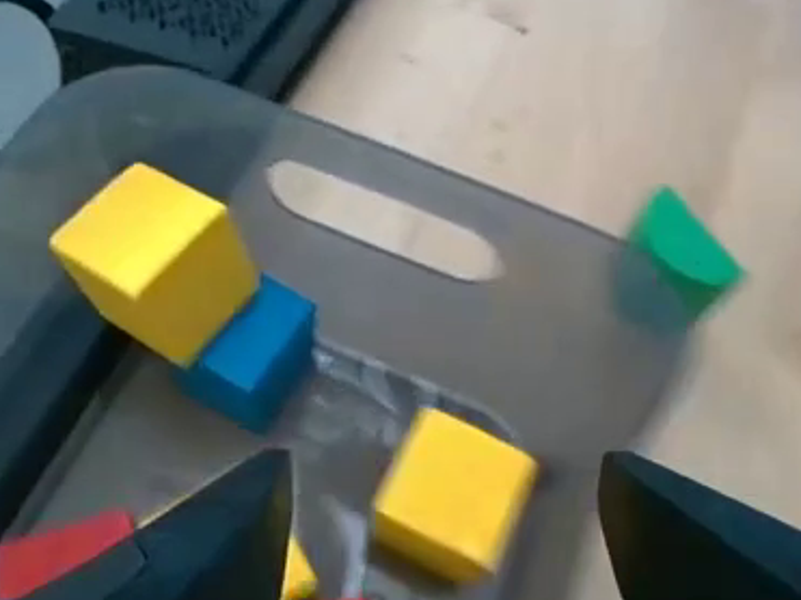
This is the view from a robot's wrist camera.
Vertical direction in the photo, the red block @ <37, 557> to the yellow block @ <147, 247>: up.
Since the red block @ <37, 557> won't move, the blue cube @ <242, 376> must go to the left in the image to meet it.
The way the blue cube @ <242, 376> must go, vertically in the frame, to land at the red block @ <37, 557> is down.
the way the yellow block @ <147, 247> has to move sideways to be horizontally centred in the shot: right.
